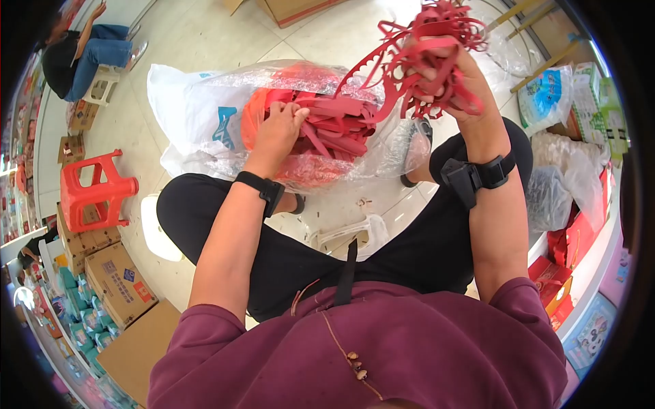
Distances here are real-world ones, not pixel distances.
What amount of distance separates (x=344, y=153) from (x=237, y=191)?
10.54 inches

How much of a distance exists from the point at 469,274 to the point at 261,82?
492 millimetres

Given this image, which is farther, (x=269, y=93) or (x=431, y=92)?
(x=269, y=93)

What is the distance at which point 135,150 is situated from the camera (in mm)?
850

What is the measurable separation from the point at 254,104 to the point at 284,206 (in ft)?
1.11

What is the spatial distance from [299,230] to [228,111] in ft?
1.64

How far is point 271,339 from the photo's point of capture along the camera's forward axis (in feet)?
0.63

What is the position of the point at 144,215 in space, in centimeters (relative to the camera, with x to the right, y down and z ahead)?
(-63.4, 4.7, 59.0)

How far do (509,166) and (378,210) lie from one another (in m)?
0.58

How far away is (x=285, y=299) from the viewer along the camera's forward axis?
386mm

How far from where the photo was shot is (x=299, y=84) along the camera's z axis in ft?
1.04

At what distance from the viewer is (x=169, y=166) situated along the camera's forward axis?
427mm

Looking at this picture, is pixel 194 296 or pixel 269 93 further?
pixel 269 93

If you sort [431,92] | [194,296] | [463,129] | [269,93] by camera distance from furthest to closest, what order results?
[269,93], [194,296], [463,129], [431,92]

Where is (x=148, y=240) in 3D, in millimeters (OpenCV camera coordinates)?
(-637, 146, 607)

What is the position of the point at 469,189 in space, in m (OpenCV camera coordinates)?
(0.201, -0.017, 0.218)

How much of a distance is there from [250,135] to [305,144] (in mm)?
152

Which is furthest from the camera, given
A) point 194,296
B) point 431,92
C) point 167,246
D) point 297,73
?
point 167,246

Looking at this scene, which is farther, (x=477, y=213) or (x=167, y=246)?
(x=167, y=246)

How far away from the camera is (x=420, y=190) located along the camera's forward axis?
2.348 feet

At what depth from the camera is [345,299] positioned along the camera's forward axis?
0.940 feet

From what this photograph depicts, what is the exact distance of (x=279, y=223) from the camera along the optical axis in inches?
31.75

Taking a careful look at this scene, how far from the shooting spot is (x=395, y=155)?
1.119 ft
